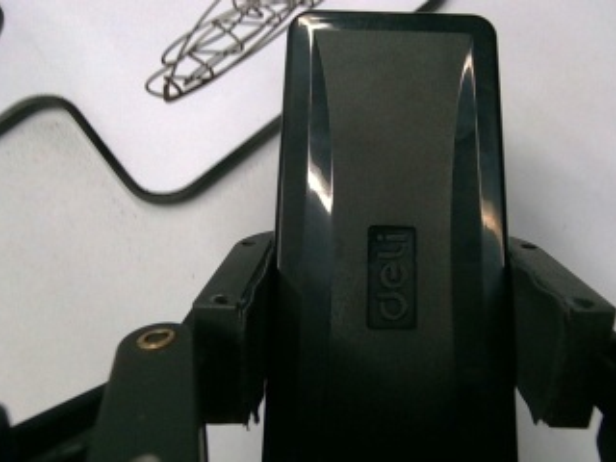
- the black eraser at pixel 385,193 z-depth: 77mm
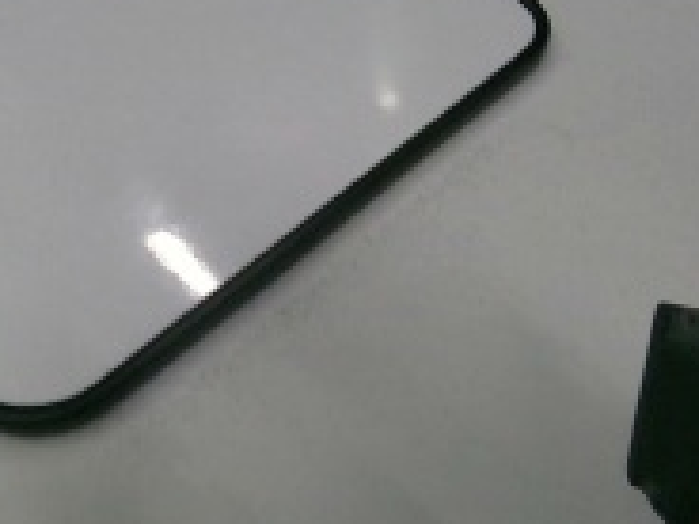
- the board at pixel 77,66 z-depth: 193mm
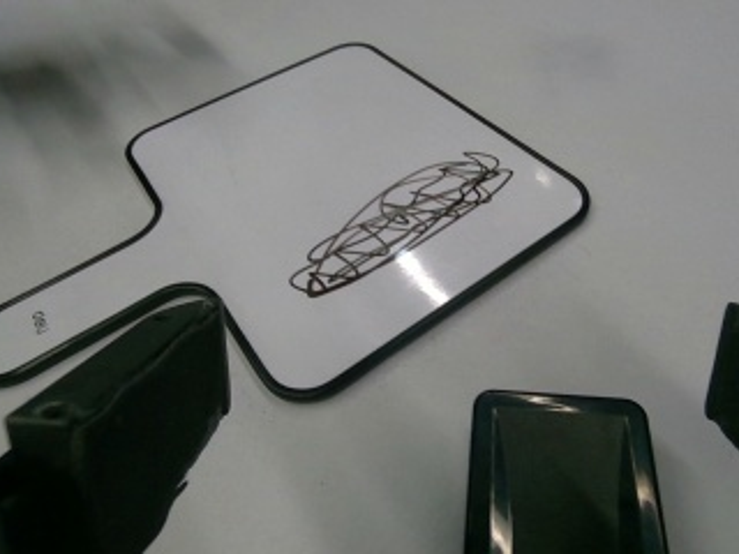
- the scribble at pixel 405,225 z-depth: 226mm
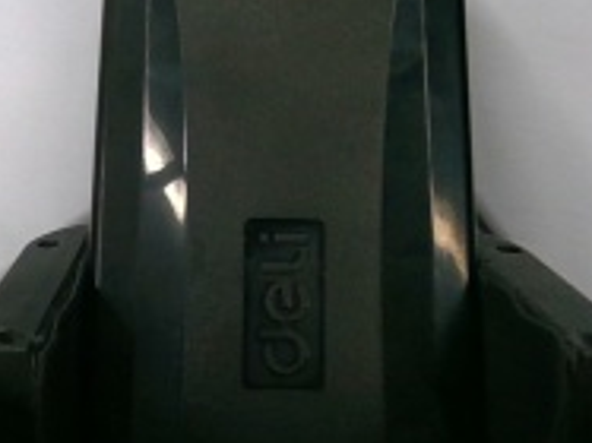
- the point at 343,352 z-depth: 77mm
